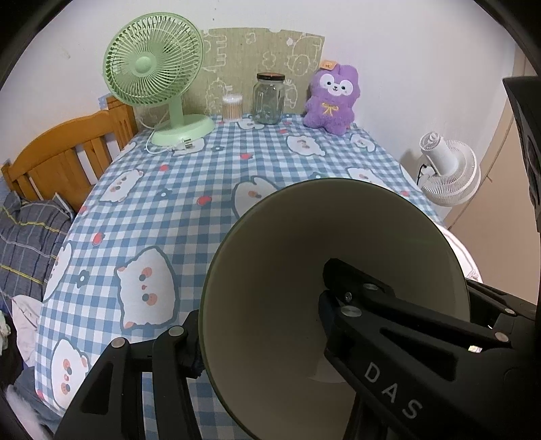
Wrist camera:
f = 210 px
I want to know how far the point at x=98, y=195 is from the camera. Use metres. It's roughly 0.293 m from the lens.
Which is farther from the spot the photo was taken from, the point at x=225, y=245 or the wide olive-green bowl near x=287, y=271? The wide olive-green bowl near x=287, y=271, by depth.
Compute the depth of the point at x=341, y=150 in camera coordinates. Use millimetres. 439 mm or so.
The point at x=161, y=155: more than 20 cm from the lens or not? yes
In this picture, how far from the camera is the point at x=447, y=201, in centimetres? 54.3 cm from the camera.
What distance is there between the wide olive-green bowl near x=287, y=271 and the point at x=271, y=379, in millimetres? Roughly 58 mm.
